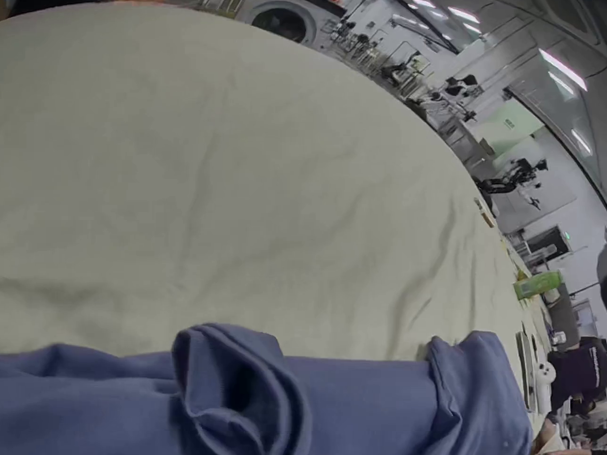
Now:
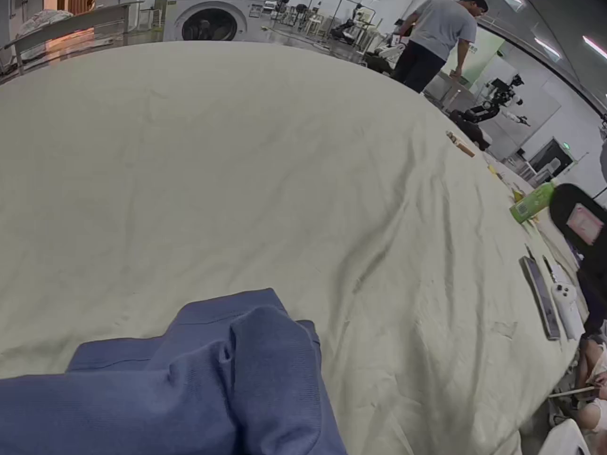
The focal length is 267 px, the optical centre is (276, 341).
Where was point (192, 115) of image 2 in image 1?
[278, 102]
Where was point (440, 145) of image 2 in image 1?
[472, 209]
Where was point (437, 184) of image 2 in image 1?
[468, 247]
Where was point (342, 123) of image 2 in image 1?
[403, 163]
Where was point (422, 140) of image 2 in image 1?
[459, 200]
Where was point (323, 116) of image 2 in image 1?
[388, 150]
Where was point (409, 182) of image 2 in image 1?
[450, 239]
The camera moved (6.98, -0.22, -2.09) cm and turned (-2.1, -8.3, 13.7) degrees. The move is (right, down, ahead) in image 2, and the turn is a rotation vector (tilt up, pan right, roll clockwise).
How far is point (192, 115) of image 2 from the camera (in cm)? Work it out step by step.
Match in image 1: (278, 102)
Lens distortion: too large to triangulate
Estimated depth ≈ 23.8 cm
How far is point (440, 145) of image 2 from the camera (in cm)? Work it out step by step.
Match in image 1: (472, 209)
Lens distortion: too large to triangulate
Estimated depth ≈ 42.6 cm
